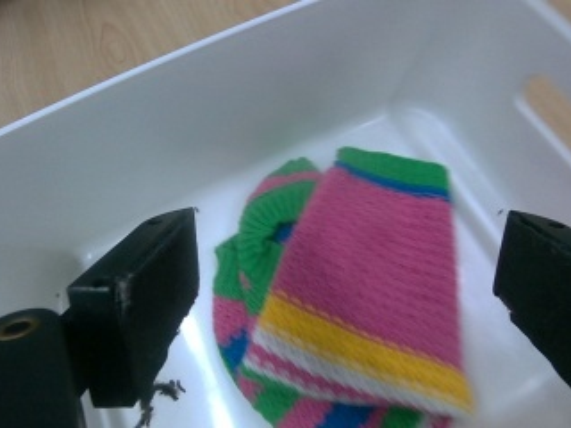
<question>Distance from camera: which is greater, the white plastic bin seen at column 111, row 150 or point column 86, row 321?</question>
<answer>the white plastic bin seen at column 111, row 150</answer>
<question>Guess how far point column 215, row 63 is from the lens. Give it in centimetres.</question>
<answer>17.5 cm</answer>
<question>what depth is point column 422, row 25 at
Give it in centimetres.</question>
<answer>20.1 cm</answer>
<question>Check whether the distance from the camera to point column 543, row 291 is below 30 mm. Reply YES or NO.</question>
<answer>NO</answer>
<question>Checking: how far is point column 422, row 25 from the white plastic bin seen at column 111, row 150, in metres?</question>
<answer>0.170 m</answer>
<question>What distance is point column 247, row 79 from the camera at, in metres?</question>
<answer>0.190 m</answer>
